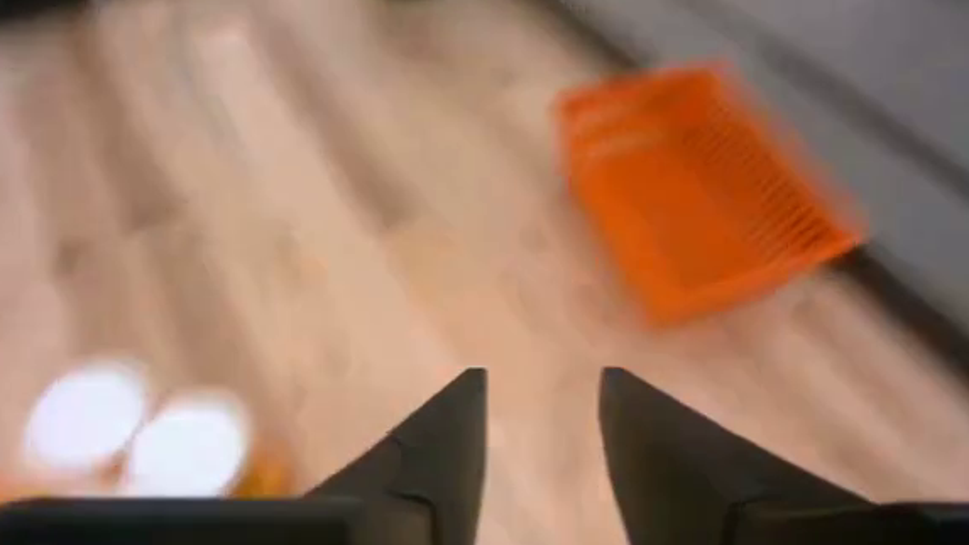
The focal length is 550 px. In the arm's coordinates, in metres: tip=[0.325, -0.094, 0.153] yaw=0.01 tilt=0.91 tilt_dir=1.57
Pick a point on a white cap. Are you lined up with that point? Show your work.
White cap: pixel (191, 445)
Going straight down, the gripper lands at: (508, 528)
Gap right in the picture ≈ -0.124 m
Gap up in the picture ≈ 0.019 m
Picture right, in the arm's axes = (cos(yaw), sin(yaw)) = (cos(0.01), sin(0.01)) = (1.000, 0.010)
Picture up, in the arm's axes = (-sin(yaw), cos(yaw)) = (-0.010, 1.000)
Move = gap right × picture right + gap up × picture up = -0.124 × (1.000, 0.010) + 0.019 × (-0.010, 1.000) = (-0.124, 0.018) m
Goal = tip + move = (0.325, -0.094) + (-0.124, 0.018) = (0.201, -0.076) m
Distance to move = √((-0.124)² + 0.018²) = 0.125 m
Lined up (within 0.02 m)? 0.125 ≥ 0.02, so no
